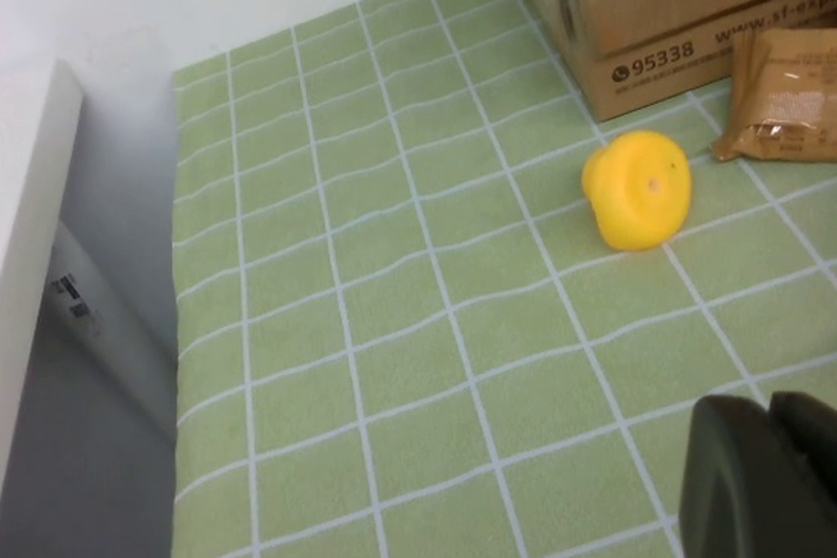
Input: Would tapping the brown packet @ 808,87 from the left move it closer to the middle of the image?
Output: No.
Input: Suppose another picture is butted against this photo's left edge. Is the brown packet @ 808,87 nearer that shared border than the opposite edge?
Output: No.
